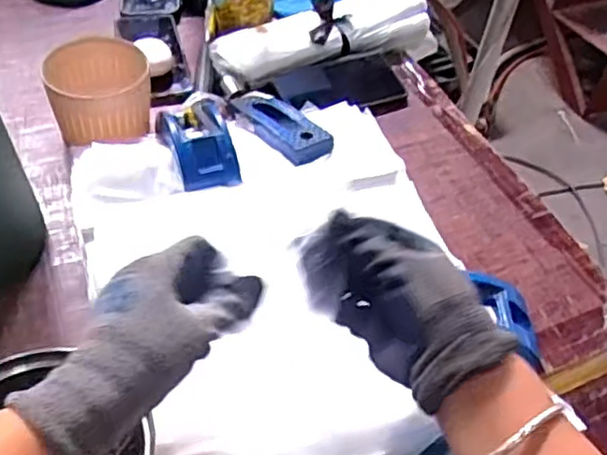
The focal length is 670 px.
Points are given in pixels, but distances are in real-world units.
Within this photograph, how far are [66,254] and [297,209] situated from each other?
21.9 centimetres

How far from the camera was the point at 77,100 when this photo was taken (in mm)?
671

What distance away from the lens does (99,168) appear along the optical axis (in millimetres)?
629

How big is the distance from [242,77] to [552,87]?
178.1 cm

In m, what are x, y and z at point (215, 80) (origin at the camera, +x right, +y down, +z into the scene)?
(-0.104, -0.175, 0.796)

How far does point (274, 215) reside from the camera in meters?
0.638

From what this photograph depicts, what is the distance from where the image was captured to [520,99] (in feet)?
7.108

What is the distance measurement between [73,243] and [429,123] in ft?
1.416

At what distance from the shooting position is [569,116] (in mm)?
2122

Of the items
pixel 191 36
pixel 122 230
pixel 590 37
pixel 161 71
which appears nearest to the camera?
pixel 122 230

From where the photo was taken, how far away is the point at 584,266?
0.665 metres

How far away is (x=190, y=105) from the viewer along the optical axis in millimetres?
737

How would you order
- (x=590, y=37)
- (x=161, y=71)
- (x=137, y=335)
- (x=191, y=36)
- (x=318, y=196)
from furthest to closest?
1. (x=590, y=37)
2. (x=191, y=36)
3. (x=161, y=71)
4. (x=318, y=196)
5. (x=137, y=335)

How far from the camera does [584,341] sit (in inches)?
23.76

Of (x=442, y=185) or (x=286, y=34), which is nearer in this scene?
(x=442, y=185)

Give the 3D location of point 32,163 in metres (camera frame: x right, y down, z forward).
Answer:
(-0.283, -0.067, 0.698)

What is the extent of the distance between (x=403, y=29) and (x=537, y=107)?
4.677 feet

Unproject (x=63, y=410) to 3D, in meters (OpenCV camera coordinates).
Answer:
(-0.111, 0.084, 0.309)

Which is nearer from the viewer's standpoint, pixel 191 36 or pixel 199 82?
pixel 199 82

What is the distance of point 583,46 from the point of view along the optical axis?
2.132 m

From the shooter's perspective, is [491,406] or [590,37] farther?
[590,37]

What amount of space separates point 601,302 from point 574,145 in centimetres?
159.5

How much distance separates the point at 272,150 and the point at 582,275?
13.06 inches
